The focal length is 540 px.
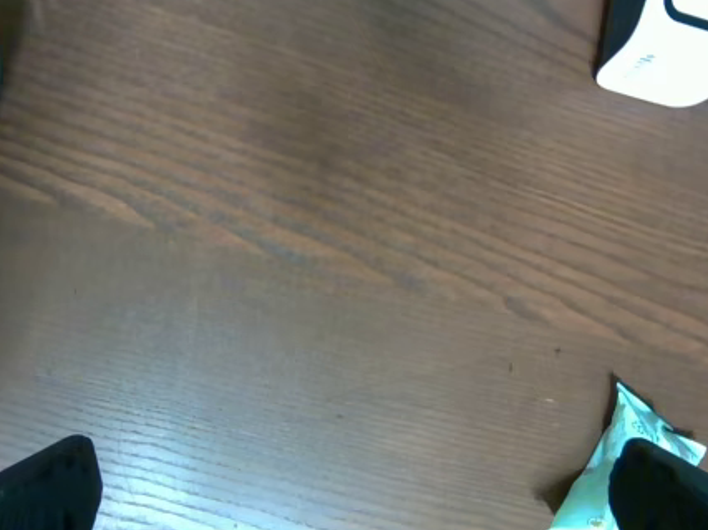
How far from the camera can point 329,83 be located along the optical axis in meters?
0.37

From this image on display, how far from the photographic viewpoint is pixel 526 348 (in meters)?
0.38

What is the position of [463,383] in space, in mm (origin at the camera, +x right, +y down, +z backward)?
(76, 83, -373)

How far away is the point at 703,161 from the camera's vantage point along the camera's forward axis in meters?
0.42

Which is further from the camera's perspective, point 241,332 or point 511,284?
point 511,284

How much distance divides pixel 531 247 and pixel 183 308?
245mm

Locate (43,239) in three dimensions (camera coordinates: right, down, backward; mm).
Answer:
(-193, -16, -333)

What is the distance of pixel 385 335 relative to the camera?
366 mm

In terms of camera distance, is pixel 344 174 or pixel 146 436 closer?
pixel 146 436

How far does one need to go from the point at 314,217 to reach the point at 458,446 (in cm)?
18.6

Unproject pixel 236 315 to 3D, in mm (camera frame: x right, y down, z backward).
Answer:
(-77, 33, -350)

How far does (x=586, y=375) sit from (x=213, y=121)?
1.039 feet

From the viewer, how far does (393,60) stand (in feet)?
1.25

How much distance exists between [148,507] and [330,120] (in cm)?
27.8

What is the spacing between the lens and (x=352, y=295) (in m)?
0.36

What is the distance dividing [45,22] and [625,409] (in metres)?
0.48

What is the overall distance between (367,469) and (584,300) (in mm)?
198

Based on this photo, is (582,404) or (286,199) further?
(582,404)

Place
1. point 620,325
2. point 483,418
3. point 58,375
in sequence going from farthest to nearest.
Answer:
point 620,325, point 483,418, point 58,375

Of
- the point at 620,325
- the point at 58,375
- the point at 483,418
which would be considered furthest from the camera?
the point at 620,325

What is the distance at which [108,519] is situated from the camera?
327 mm

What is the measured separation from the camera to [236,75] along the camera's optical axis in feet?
1.19

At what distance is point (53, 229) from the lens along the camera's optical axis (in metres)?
0.34
